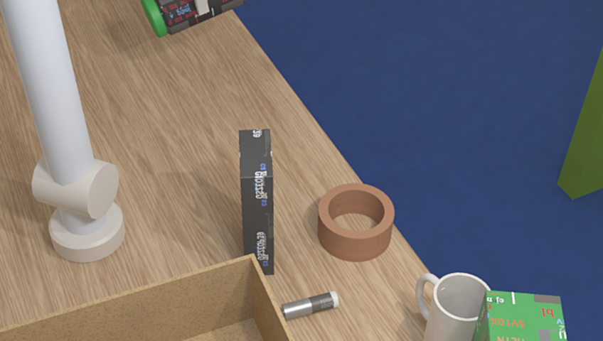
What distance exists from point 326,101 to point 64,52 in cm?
162.1

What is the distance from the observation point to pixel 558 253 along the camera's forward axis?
6.765 ft

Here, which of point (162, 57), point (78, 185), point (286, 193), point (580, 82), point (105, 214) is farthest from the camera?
point (580, 82)

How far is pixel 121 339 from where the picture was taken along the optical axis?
95.2cm

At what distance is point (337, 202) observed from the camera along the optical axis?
3.714 feet

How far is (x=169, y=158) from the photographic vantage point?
1.234 meters

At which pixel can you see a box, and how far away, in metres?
[257,196], 0.971 metres

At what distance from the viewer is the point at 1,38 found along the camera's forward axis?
144.7 cm

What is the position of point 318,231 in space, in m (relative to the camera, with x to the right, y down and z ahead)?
(0.024, 0.082, 1.111)

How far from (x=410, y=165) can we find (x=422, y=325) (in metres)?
1.283

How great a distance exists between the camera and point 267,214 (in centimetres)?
99.4

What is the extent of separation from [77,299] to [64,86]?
29.1 centimetres

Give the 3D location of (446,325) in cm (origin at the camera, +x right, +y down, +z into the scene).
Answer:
(16.1, 17.2, 91.0)

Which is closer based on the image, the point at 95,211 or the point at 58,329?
the point at 58,329

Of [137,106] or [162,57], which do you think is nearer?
[137,106]

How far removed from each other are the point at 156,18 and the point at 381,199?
419 mm

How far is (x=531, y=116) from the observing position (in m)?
2.445

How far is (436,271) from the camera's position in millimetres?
2016
